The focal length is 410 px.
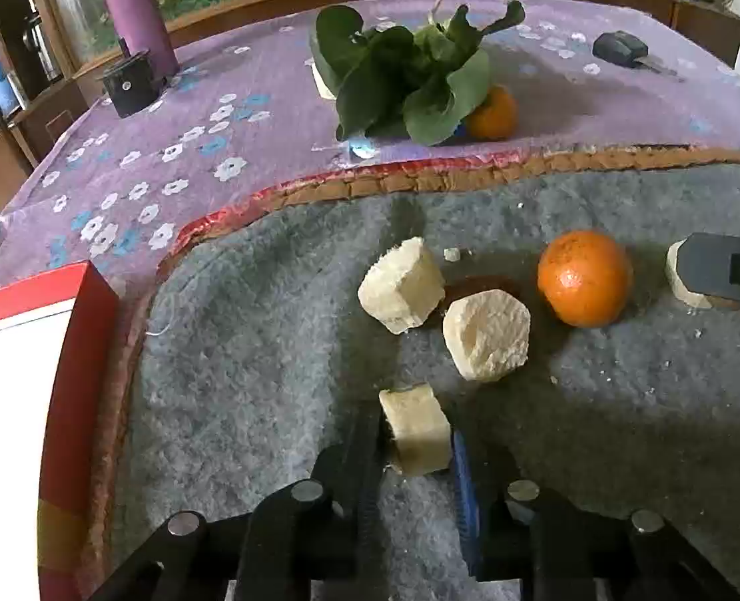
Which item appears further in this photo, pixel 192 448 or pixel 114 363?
pixel 114 363

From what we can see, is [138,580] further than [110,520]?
No

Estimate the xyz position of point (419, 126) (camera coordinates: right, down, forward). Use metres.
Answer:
(0.026, -0.098, 0.216)

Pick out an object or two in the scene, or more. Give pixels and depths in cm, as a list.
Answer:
- purple flowered cloth (248, 137): 26.8 cm
- small pale cube (412, 426): 10.1 cm
- grey felt mat (667, 436): 10.4 cm
- black cube (128, 85): 35.2 cm
- purple bottle (134, 10): 34.7 cm
- small orange (494, 112): 20.0 cm

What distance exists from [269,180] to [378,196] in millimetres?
81

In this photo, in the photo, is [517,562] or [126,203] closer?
[517,562]

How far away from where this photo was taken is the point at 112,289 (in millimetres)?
195

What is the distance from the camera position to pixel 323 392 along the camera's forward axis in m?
0.128

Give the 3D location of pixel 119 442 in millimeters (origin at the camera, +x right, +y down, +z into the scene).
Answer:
(-98, 53, 130)

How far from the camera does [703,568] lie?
0.136ft

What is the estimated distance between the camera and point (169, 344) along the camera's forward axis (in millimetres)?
151

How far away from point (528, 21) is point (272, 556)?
0.527 metres

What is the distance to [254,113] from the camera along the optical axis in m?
0.294

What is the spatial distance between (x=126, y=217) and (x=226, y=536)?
236 millimetres

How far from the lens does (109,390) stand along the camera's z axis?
14.7 cm

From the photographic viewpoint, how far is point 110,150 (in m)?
0.320

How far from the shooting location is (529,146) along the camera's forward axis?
0.651ft

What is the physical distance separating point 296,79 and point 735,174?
0.349m
